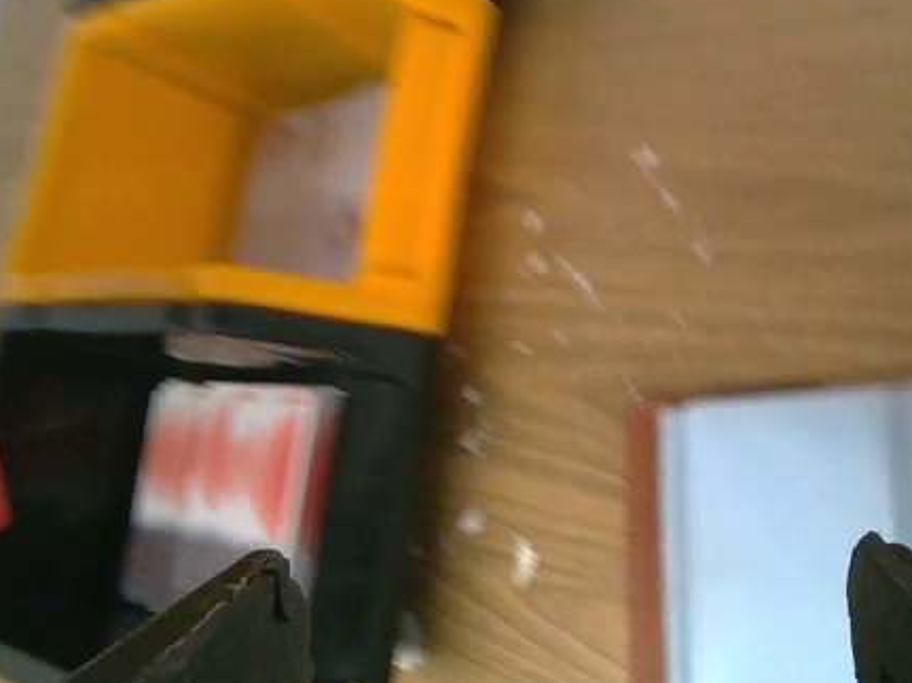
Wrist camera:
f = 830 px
<question>how far should the hand go to the side and up or down to be in front of the black bin at column 24, row 597
(in m) Format: JSON Use signs: + is right and up.</question>
<answer>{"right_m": -0.211, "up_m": -0.165}</answer>
<question>Could you estimate how far the yellow bin at column 178, row 72 is from the fingertips of the gripper? (in m) Format: JSON</question>
<answer>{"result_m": 0.326}</answer>
<question>How far forward until the jaws are level with the black bin at column 24, row 597? (in m) Format: JSON</question>
<answer>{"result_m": 0.160}</answer>
